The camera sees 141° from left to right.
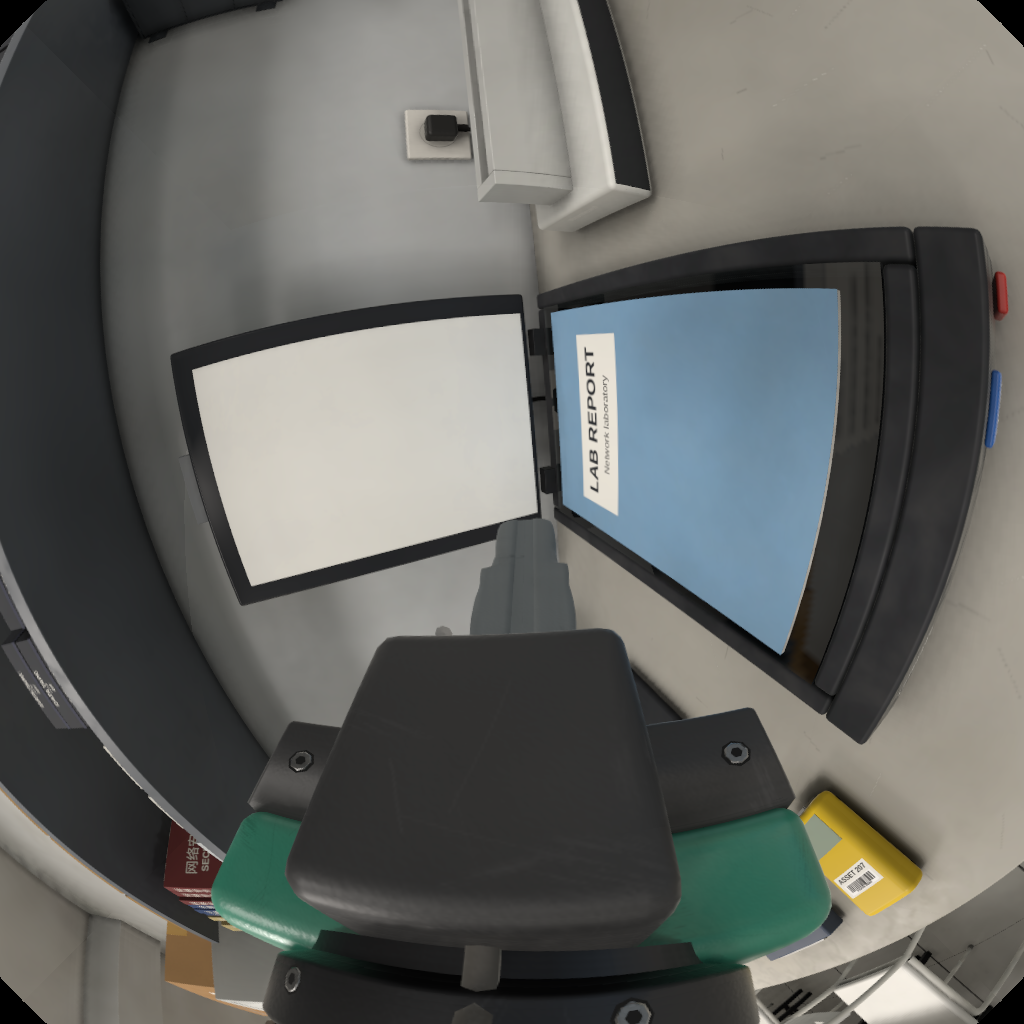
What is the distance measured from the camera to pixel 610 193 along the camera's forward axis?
0.868ft

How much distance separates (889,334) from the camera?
118mm

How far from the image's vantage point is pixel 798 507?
0.189 meters

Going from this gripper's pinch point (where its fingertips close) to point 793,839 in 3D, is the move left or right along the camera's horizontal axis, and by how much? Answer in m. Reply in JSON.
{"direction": "right", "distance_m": 0.029}

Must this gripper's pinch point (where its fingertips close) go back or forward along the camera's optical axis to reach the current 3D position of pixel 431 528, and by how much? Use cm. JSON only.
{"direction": "forward", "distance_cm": 26.8}

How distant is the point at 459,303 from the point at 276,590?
13.70 inches

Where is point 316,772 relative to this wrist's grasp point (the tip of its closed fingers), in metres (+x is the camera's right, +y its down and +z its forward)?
(-0.036, 0.030, -0.117)

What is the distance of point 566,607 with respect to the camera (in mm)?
106

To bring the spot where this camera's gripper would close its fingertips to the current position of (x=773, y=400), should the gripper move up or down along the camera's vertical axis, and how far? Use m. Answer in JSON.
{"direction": "up", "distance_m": 0.071}

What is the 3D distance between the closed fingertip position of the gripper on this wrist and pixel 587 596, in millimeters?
446

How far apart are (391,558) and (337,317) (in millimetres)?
250

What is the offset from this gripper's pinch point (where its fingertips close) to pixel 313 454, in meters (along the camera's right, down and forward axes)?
(-0.194, -0.065, 0.194)

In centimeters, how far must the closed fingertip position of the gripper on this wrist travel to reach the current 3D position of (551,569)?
4.4

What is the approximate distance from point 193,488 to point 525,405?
0.356 m

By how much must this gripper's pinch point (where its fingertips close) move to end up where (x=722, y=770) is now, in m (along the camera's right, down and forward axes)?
(0.024, 0.026, -0.122)

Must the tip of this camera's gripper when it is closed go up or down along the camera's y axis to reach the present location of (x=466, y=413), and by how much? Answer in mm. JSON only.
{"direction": "up", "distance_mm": 110}

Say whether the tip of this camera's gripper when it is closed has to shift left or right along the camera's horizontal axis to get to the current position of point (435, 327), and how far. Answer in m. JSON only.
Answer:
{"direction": "left", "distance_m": 0.080}

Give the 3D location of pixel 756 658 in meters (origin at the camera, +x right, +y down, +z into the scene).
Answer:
(0.167, 0.100, 0.240)

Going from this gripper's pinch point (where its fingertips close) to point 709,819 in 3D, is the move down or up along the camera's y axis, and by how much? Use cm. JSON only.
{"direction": "down", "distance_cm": 2.9}

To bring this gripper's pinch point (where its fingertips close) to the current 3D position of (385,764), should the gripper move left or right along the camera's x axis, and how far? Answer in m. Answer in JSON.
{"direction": "left", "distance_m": 0.018}
